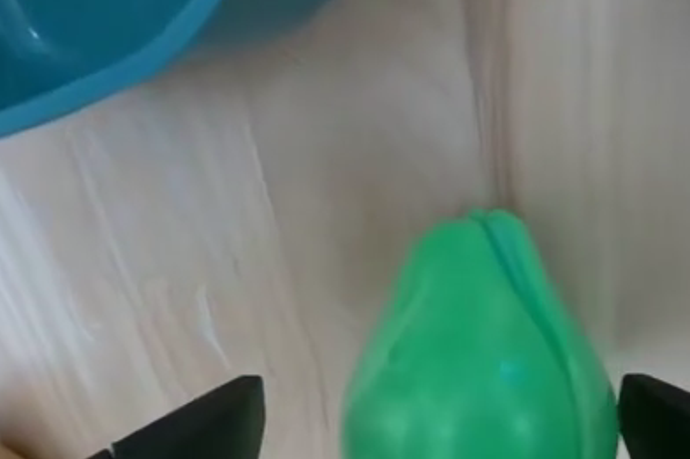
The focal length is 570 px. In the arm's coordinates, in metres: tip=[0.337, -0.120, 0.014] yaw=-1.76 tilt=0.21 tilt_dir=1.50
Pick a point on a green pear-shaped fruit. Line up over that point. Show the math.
Green pear-shaped fruit: at (483, 414)
Going straight down, the gripper lands at: (447, 407)
Gap right in the picture: about 0.007 m
Gap up in the picture: about 0.006 m
Picture right, in the arm's axes = (cos(yaw), sin(yaw)) = (cos(-1.76), sin(-1.76)) = (-0.188, -0.982)
Picture up, in the arm's axes = (-sin(yaw), cos(yaw)) = (0.982, -0.188)
Move = gap right * picture right + gap up * picture up = 0.007 * (-0.188, -0.982) + 0.006 * (0.982, -0.188) = (0.005, -0.008) m
New position = tip + move = (0.337, -0.120) + (0.005, -0.008) = (0.342, -0.128) m
Length of the move = sqrt(0.005^2 + (-0.008)^2) = 0.009 m
Lined up before the move (within 0.02 m)? 0.009 < 0.02, so yes
